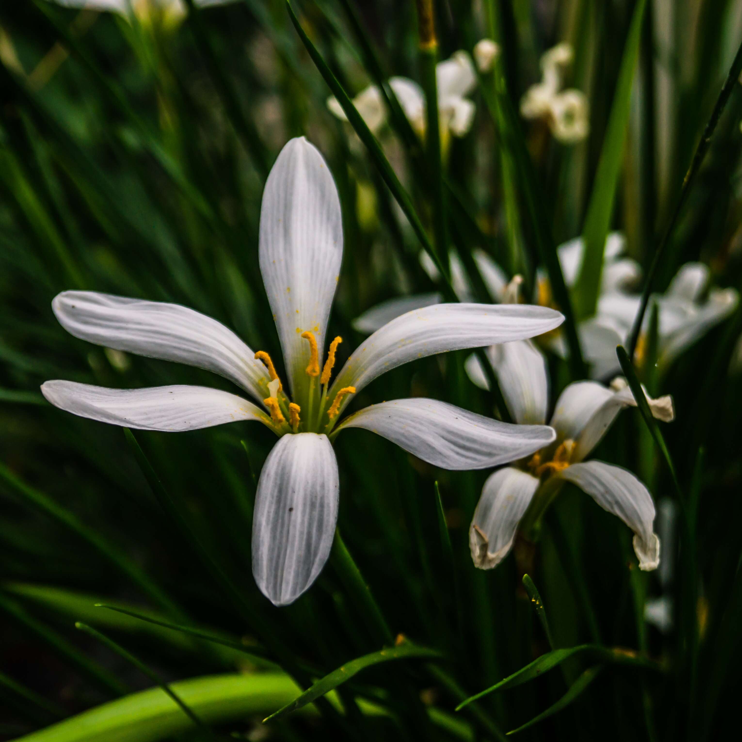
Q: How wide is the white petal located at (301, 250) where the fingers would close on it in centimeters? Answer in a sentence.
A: Edge to edge, the white petal located at (301, 250) spans 1.0 cm.
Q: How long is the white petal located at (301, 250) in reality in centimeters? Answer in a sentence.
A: Along its longest axis, the white petal located at (301, 250) measures 3.2 cm.
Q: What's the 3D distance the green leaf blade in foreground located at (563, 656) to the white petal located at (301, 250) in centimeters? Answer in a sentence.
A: The 3D distance between the green leaf blade in foreground located at (563, 656) and the white petal located at (301, 250) comes to 5.7 cm.
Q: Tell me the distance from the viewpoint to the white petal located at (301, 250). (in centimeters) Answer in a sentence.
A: The camera's distance to the white petal located at (301, 250) comes out to 12.5 cm.
